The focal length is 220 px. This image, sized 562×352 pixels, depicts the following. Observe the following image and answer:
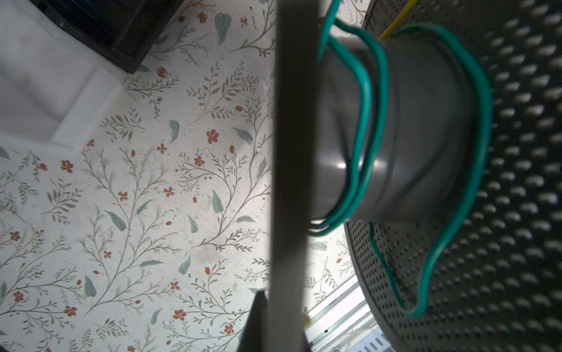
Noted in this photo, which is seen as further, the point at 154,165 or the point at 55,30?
the point at 154,165

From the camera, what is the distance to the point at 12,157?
27.9 centimetres

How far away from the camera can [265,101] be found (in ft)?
0.925

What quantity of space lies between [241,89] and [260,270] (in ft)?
0.768

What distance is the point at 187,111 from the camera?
0.917 ft

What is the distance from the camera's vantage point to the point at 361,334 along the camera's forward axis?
351mm

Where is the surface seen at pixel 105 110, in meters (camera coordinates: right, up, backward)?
(-0.200, 0.070, -0.246)

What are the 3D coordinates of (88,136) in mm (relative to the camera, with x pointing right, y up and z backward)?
(-225, 43, -251)

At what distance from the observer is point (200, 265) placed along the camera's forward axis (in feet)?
1.047

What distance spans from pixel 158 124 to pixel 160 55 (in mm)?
77

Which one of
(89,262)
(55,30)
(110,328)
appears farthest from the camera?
(110,328)

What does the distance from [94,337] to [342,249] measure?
399 millimetres

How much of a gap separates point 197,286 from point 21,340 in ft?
0.953

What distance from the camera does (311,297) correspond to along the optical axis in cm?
33.6

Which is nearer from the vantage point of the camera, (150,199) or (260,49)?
(260,49)

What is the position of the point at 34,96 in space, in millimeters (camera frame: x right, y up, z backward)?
(-307, 93, -264)

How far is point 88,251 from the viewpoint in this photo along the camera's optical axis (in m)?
0.307

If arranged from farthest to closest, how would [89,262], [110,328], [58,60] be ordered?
[110,328]
[89,262]
[58,60]

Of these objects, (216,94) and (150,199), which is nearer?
(216,94)

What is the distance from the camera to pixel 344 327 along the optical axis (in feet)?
1.143

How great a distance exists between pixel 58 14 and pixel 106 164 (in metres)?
0.159

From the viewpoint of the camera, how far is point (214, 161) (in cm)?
29.3

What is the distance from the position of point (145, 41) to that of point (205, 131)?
0.107m
